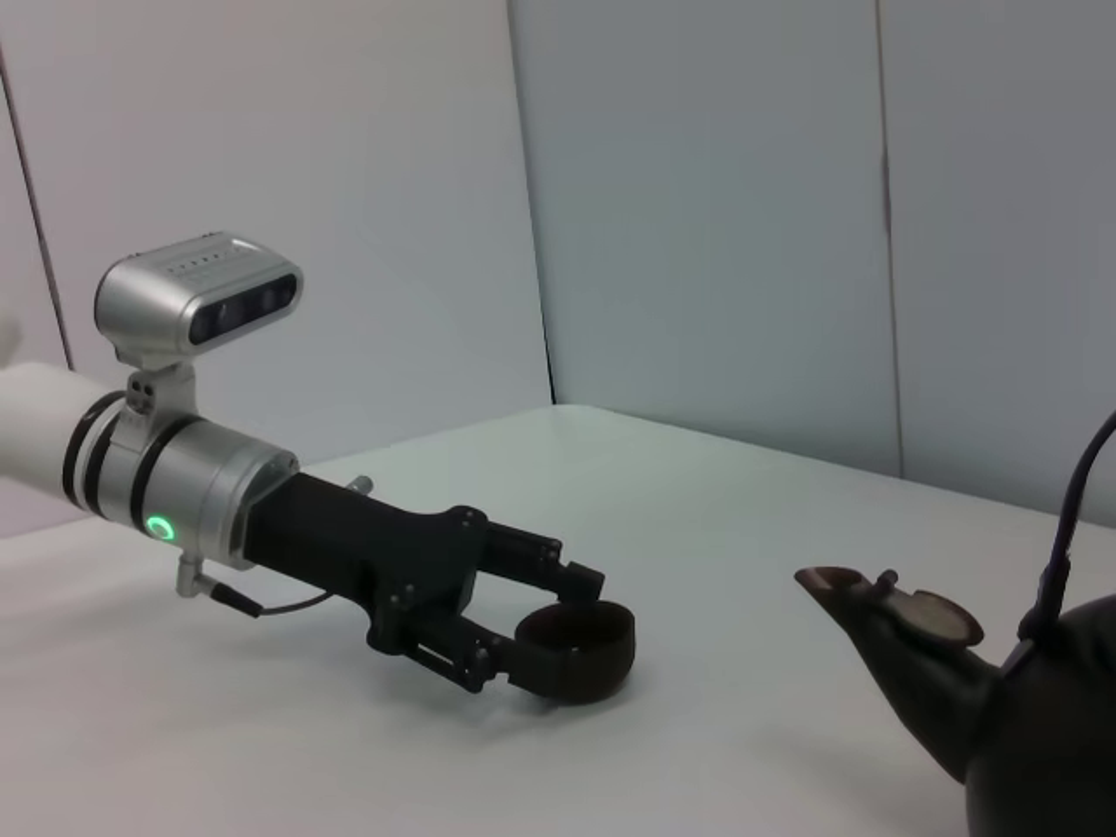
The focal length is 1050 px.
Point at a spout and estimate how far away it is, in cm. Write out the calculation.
Pixel: (912, 637)
Endpoints: (876, 679), (966, 612)
Apparent size = √((966 − 876)² + (679 − 612)²) = 112 px
Physical size ≈ 3.0 cm
Depth = focal length × physical size ÷ apparent size = 1050 × 3.0 ÷ 112 = 28.1 cm
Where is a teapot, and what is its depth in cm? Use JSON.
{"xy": [1020, 731], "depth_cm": 25.5}
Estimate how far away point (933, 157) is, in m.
0.616
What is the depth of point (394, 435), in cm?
92.4
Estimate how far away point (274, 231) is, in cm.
84.0
